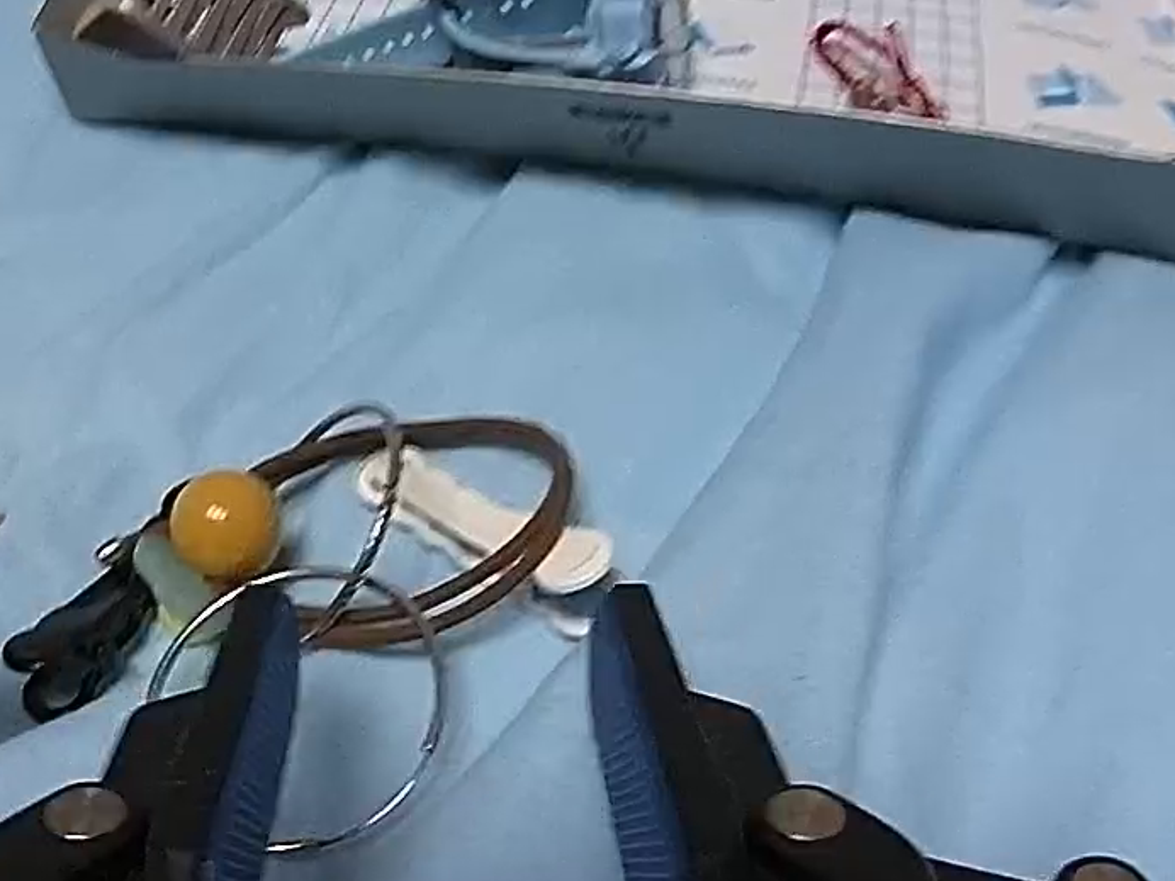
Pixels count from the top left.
<question>Which of the red clip at x=871, y=63 or the yellow bead at x=221, y=516 sits with a smaller gap to the image's lower border?</question>
<answer>The yellow bead.</answer>
<question>Starting your eye at the yellow bead at x=221, y=516 in the image and moving it to the red clip at x=871, y=63, does your gaze move left or right?</question>
<answer>Right.</answer>
<question>If a spotlight sweeping sideways lit the red clip at x=871, y=63 first and then the yellow bead at x=221, y=516, which way was it moving, right or left?</question>
<answer>Left.</answer>
